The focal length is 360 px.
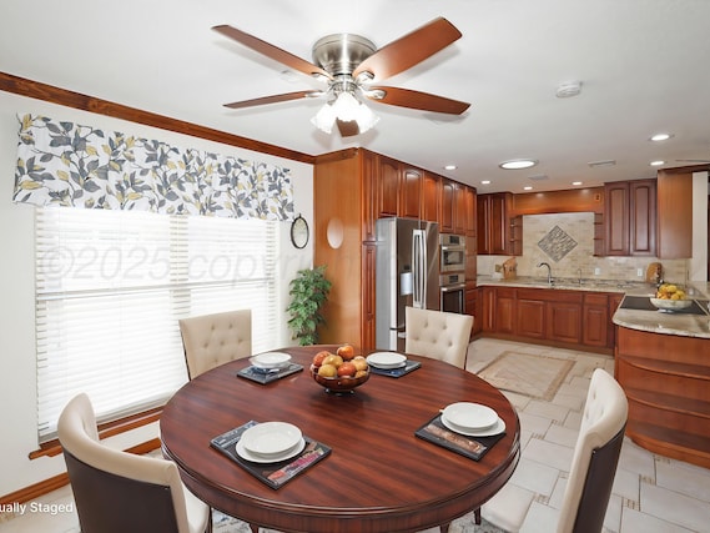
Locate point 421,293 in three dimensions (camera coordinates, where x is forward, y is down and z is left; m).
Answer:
(3.86, 0.29, -0.71)

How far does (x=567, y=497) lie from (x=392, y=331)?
102 inches

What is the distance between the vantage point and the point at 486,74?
2.03 m

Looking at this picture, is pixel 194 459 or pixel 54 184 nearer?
pixel 194 459

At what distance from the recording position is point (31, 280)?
2192 mm

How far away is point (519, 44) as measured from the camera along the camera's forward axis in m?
1.73

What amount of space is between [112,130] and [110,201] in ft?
1.62

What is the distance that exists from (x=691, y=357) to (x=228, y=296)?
365 centimetres

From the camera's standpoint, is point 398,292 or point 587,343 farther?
point 587,343

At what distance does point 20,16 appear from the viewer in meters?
1.56

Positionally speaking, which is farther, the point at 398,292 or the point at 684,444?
the point at 398,292

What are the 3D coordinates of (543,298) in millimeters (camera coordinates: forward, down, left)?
(5396, 485, -2818)

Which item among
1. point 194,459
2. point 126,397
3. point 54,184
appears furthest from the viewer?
point 126,397

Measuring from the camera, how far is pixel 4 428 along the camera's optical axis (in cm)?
209

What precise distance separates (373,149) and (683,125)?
2.51m

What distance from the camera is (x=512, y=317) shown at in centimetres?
569

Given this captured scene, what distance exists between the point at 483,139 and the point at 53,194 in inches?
127

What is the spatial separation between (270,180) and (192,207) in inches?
31.8

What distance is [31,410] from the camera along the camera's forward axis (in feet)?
7.19

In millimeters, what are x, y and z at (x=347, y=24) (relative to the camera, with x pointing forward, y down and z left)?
(1564, -1042, 31)

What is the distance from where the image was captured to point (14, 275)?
83.9 inches

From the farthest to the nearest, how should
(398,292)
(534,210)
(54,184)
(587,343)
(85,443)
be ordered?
(534,210)
(587,343)
(398,292)
(54,184)
(85,443)

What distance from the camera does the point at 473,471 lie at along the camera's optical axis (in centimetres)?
105
